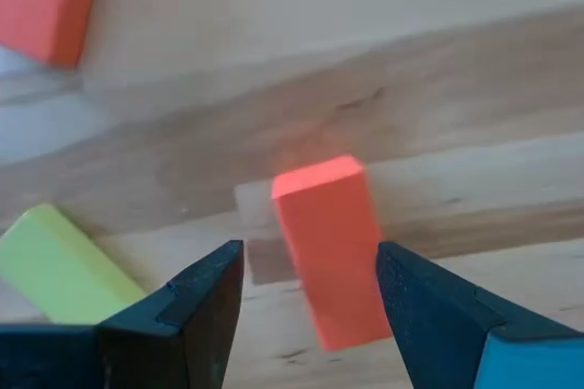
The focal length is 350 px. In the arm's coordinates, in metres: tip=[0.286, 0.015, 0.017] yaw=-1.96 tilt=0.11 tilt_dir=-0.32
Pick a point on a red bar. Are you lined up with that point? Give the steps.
Red bar: at (331, 254)
Going straight down, the gripper lands at: (315, 252)
Offset right in the image ≈ 0.005 m
Offset up in the image ≈ -0.001 m
Image right, in the arm's axes = (cos(yaw), sin(yaw)) = (cos(-1.96), sin(-1.96)) = (-0.379, -0.925)
Image up, in the arm's axes = (-sin(yaw), cos(yaw)) = (0.925, -0.379)
Move = offset right × image right + offset up × image up = 0.005 × (-0.379, -0.925) + (-0.001) × (0.925, -0.379) = (-0.003, -0.004) m
Target = tip + move = (0.286, 0.015) + (-0.003, -0.004) = (0.283, 0.011) m
Length of the move = √((-0.003)² + (-0.004)²) = 0.005 m
Lined up (within 0.02 m)? 0.005 < 0.02, so yes
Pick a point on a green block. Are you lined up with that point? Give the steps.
Green block: at (60, 275)
Going straight down, the gripper lands at: (315, 252)
Offset right in the image ≈ -0.099 m
Offset up in the image ≈ -0.017 m
Image right, in the arm's axes = (cos(yaw), sin(yaw)) = (cos(-1.96), sin(-1.96)) = (-0.379, -0.925)
Image up, in the arm's axes = (-sin(yaw), cos(yaw)) = (0.925, -0.379)
Move = offset right × image right + offset up × image up = -0.099 × (-0.379, -0.925) + (-0.017) × (0.925, -0.379) = (0.022, 0.098) m
Target = tip + move = (0.286, 0.015) + (0.022, 0.098) = (0.308, 0.113) m
Length of the move = √(0.022² + 0.098²) = 0.100 m
Lined up (within 0.02 m)? 0.100 ≥ 0.02, so no
